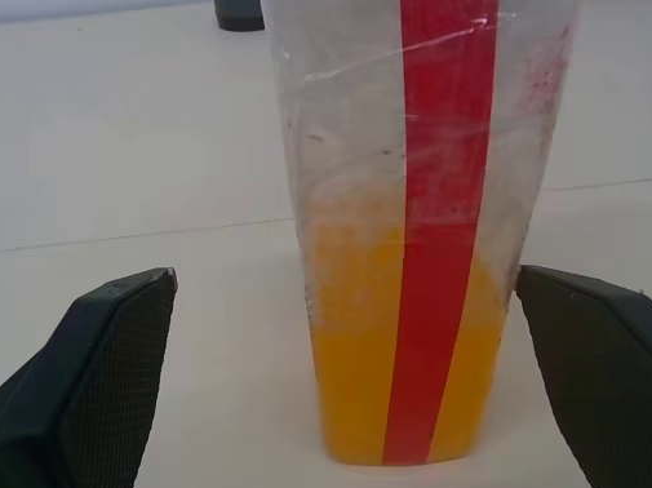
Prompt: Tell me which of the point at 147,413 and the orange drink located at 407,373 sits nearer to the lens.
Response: the point at 147,413

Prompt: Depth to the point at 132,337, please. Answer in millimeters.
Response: 76mm

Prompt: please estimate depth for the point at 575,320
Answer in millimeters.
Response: 83mm

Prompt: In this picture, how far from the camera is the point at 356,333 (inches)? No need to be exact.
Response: 4in

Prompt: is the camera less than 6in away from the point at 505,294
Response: yes

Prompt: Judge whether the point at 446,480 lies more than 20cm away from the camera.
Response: no

